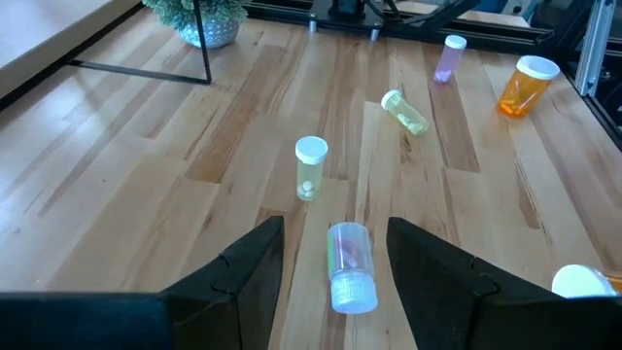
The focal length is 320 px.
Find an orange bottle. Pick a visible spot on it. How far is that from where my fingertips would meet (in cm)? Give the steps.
Where the fingertips would meet: at (342, 232), depth ≈ 11.0 cm
Orange bottle: at (536, 72), depth ≈ 36.9 cm
Forward = object depth − fingertip depth = 36.9 − 11.0 = 25.9 cm
Right of the fingertips ≈ 25.5 cm
Down from the fingertips ≈ -14.4 cm
Distance = √(forward² + right² + down²) = √(25.9² + 25.5² + (-14.4)²) = 39.1 cm
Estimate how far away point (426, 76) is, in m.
0.470
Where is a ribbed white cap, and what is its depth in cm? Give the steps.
Position in the image: (353, 286)
Edge pixels: (331, 292), (375, 292)
Size in the image = 375 − 331 = 44 px
Physical size ≈ 3.1 cm
Distance from the camera = focal length × physical size ÷ size in the image = 320 × 3.1 ÷ 44 = 22.5 cm
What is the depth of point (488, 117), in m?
0.412
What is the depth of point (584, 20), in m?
0.478
